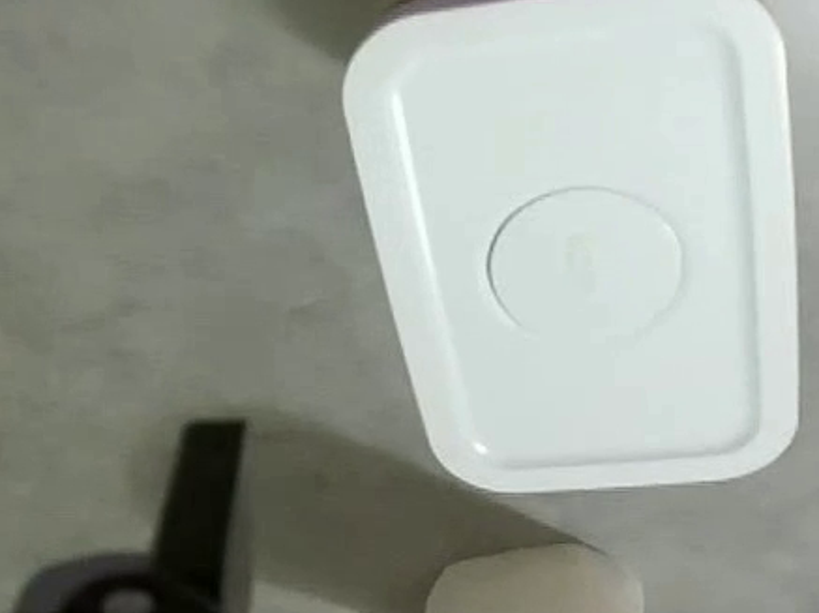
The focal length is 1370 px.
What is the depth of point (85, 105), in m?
0.546
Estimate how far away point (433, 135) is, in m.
0.344
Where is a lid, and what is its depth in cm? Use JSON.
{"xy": [570, 117], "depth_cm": 33.7}
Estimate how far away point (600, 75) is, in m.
0.329
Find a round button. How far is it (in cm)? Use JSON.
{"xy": [587, 248], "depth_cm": 36.1}
